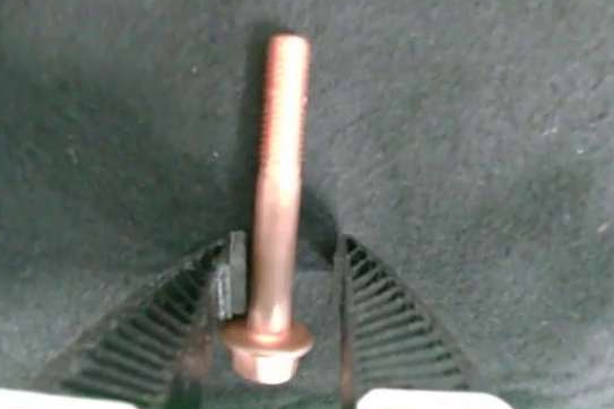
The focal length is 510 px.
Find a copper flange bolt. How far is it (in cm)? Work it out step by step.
Pixel: (266, 344)
Opposite edges: (265, 83), (267, 383)
Size in pixels = √((267 − 265)² + (383 − 83)²) = 300 px
Real size ≈ 6.7 cm
Distance = focal length × real size ÷ size in pixels = 510 × 6.7 ÷ 300 = 11.4 cm
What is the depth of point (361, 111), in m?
0.120
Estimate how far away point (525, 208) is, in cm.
13.2
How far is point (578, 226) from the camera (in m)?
0.134
